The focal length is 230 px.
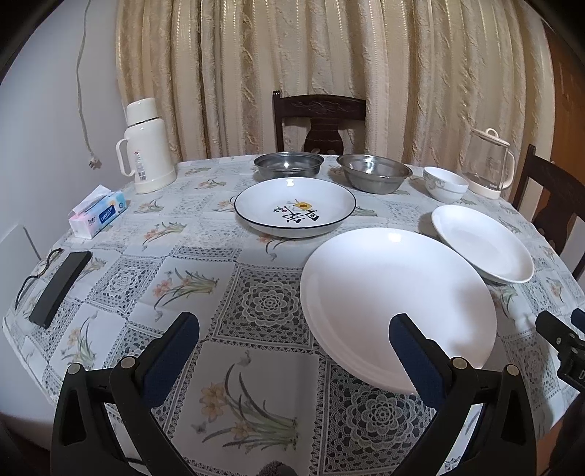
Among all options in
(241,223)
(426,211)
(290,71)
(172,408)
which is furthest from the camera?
(290,71)

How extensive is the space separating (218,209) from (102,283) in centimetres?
23.5

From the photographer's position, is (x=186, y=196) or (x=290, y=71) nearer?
(x=186, y=196)

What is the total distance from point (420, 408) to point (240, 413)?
138 mm

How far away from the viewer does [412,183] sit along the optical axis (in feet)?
1.593

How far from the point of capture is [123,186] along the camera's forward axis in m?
0.534

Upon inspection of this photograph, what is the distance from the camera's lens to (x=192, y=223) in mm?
340

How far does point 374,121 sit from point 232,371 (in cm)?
82.1

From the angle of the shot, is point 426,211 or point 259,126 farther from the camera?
point 259,126

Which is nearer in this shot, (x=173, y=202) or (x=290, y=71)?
(x=173, y=202)

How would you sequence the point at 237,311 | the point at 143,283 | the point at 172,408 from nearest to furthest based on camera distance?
the point at 172,408, the point at 237,311, the point at 143,283

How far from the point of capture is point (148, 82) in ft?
2.290

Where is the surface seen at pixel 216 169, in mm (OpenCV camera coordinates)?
(-212, -219, 575)

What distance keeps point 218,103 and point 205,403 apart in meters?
0.967

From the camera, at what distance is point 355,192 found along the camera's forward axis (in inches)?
16.95

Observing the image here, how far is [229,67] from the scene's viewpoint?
62.8cm

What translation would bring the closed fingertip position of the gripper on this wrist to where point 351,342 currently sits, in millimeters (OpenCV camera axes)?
(51, 46, 47)

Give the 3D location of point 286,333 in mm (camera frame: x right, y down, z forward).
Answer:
(-6, 74, 188)

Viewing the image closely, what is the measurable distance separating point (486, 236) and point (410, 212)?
0.543 ft

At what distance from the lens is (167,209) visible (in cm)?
39.3

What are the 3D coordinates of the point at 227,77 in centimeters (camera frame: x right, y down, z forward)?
(-25.4, -65.5, 65.6)

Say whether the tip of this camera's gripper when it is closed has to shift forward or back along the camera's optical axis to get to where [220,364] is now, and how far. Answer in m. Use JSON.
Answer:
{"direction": "forward", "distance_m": 0.031}

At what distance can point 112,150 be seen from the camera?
0.801 metres

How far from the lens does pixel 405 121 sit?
0.644 meters

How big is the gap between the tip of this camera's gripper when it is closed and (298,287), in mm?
102

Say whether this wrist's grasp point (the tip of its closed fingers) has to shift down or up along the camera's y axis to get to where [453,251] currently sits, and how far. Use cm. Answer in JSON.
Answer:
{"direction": "up", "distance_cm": 3.0}
